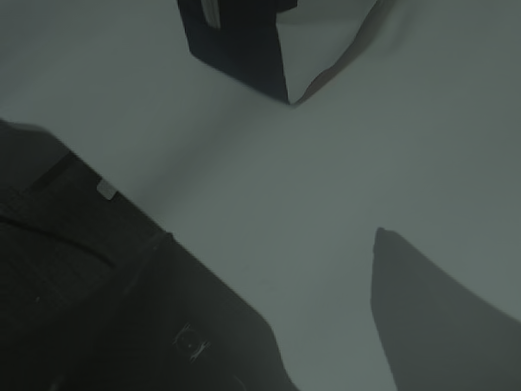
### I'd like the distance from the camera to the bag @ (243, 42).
~409 mm

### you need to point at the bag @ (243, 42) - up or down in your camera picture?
up

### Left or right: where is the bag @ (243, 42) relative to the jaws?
left

